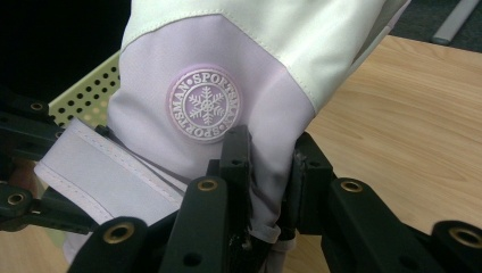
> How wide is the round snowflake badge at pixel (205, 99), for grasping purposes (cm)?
2.6
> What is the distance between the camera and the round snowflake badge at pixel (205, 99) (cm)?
9.0
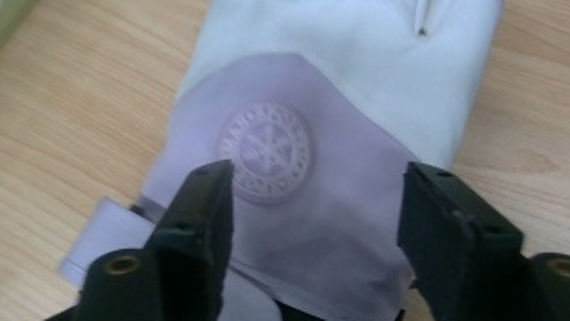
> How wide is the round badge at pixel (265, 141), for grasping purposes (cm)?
2.5
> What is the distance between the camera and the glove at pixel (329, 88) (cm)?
11.4
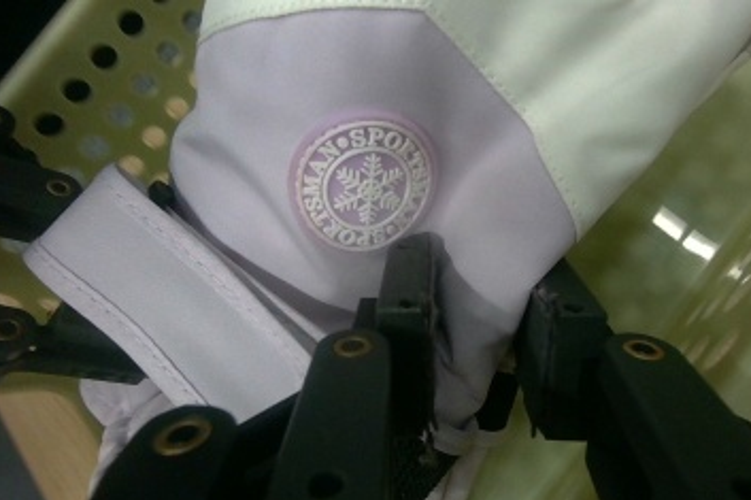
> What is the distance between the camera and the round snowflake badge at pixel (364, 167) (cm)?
8.9
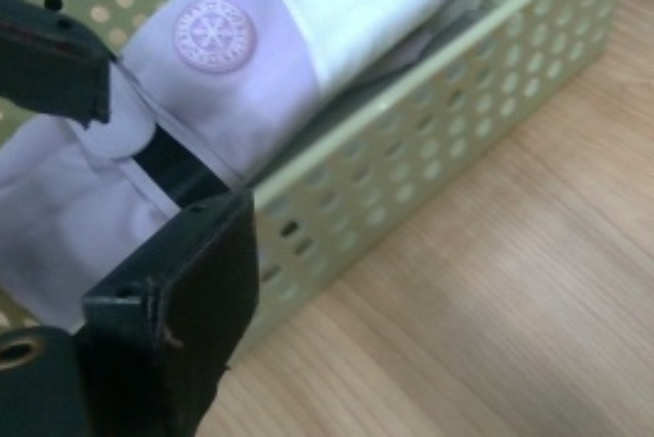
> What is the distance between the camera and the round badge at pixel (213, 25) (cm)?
20.5
